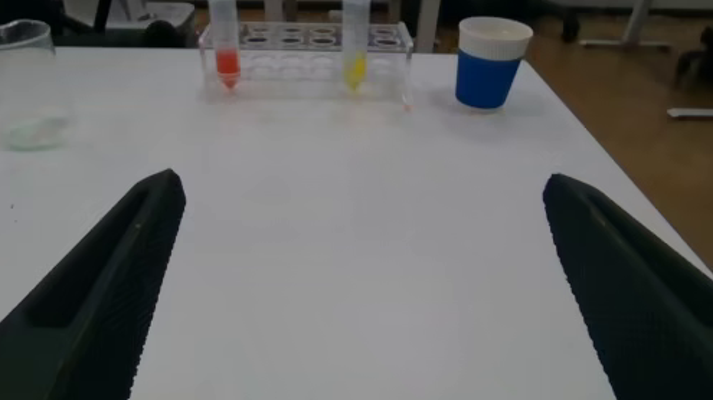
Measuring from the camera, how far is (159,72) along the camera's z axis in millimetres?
615

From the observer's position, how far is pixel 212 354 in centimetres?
27.9

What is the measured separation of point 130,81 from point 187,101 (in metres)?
0.104

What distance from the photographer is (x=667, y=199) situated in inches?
65.71

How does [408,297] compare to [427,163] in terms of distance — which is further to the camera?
[427,163]

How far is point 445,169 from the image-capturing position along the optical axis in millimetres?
460

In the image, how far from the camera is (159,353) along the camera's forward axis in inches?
10.89

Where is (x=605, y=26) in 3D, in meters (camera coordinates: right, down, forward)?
(1.624, -1.133, 3.154)

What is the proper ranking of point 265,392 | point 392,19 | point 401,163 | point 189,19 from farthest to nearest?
point 392,19 → point 189,19 → point 401,163 → point 265,392

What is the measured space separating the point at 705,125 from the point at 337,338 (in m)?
2.415

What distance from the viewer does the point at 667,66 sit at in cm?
265.4

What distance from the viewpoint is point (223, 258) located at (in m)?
0.346

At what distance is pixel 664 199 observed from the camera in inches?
65.65

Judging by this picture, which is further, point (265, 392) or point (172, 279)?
point (172, 279)

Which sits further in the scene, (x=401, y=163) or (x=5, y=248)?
(x=401, y=163)

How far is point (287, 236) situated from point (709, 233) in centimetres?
164.9

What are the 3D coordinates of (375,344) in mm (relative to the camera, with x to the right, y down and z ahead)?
(12, 91, 294)

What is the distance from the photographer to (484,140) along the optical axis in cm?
50.8

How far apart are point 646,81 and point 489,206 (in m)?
2.546

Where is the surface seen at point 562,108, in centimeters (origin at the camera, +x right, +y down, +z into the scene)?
(24.7, -11.0, 57.8)

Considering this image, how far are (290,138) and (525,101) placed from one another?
0.300 m

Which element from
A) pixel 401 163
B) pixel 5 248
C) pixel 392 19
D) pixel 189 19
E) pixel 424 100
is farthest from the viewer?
pixel 392 19

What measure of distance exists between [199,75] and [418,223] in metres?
0.388
